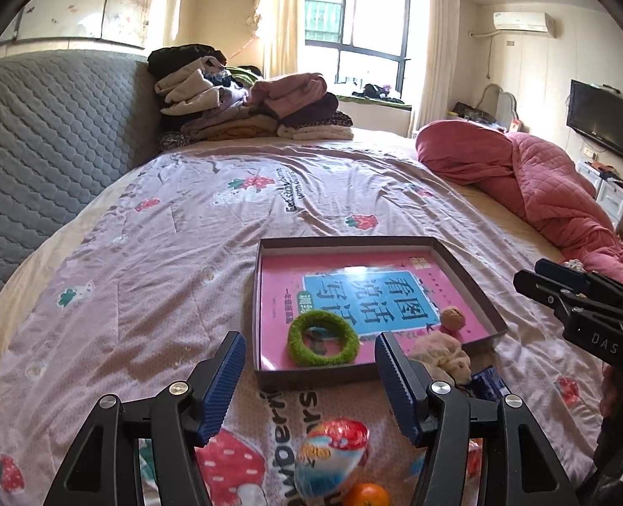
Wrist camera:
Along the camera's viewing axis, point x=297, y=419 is 19.7 cm out.
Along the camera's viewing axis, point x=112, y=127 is 68.6 cm out.
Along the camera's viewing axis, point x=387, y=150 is 107.0 cm out.
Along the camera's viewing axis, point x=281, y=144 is 93.6 cm out.
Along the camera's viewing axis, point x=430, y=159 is 86.8 cm out.
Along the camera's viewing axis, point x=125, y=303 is 28.6 cm out.
